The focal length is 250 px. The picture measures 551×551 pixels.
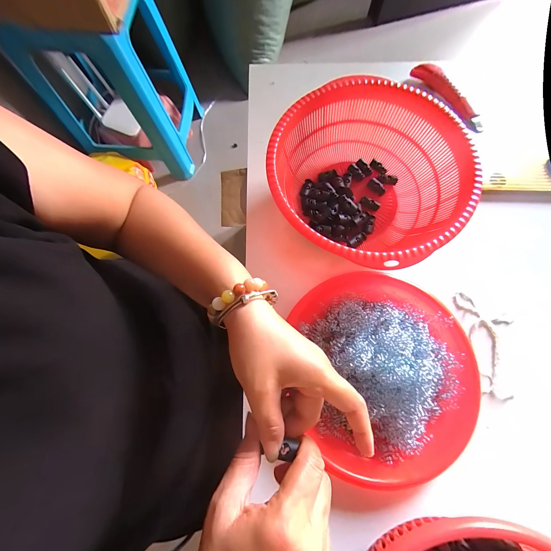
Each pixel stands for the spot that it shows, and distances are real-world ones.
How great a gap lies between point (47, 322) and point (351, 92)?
0.394 metres

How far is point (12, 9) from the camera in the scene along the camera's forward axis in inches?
17.52

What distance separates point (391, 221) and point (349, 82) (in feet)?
0.601

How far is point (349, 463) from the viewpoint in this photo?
26.7cm

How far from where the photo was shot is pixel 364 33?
1.202 metres

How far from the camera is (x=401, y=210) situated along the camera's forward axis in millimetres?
357

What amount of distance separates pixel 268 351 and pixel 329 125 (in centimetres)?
32.8

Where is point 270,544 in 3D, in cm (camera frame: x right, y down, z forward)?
(-0.3, 15.1, 13.8)

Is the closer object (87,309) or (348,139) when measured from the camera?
(87,309)

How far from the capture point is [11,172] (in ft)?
0.466

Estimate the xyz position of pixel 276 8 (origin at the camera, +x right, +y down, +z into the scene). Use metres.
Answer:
(0.005, -0.949, 0.879)

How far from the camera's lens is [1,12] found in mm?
457

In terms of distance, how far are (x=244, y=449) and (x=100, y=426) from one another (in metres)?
0.104

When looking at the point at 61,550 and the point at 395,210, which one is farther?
the point at 395,210

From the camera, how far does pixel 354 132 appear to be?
36.2cm

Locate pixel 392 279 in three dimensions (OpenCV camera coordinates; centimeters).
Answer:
(14.8, 0.5, 31.4)

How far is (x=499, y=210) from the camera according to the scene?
374 millimetres

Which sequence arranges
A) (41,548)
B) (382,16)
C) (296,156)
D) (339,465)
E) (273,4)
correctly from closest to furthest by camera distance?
1. (41,548)
2. (339,465)
3. (296,156)
4. (273,4)
5. (382,16)

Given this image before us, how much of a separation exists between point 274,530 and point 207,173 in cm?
102.1

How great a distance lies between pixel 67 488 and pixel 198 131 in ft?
3.543

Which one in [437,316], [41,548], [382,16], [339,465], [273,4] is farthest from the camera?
[382,16]

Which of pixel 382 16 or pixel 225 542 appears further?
pixel 382 16

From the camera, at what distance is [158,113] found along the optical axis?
0.679 metres
